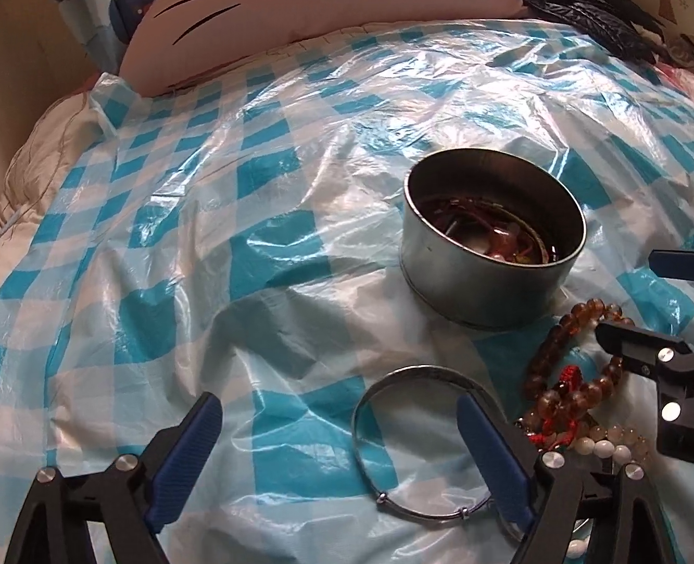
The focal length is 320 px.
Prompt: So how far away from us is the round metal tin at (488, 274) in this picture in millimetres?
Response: 123 millimetres.

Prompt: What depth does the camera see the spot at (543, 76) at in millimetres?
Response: 371 millimetres.

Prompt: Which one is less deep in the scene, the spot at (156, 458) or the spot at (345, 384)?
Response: The spot at (156, 458).

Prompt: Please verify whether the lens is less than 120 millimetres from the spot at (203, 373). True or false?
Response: False.

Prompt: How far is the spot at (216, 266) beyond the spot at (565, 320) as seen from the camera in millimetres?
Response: 56 millimetres.

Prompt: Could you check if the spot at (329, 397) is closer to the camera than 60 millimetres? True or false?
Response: False.

